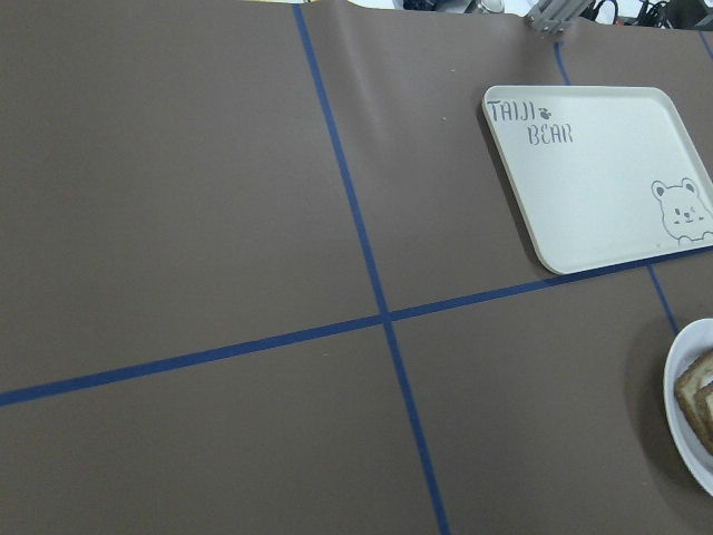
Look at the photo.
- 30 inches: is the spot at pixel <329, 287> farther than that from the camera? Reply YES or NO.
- NO.
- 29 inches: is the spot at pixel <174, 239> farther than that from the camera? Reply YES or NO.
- NO.
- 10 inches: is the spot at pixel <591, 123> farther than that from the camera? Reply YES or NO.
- YES.
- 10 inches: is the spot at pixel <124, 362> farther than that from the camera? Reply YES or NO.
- YES.
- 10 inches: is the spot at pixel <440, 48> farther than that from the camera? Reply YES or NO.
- YES.
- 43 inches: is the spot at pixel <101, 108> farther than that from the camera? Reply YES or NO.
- NO.
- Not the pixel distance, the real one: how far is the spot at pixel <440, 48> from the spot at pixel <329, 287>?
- 15 inches.
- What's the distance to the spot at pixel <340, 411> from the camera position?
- 19 inches.
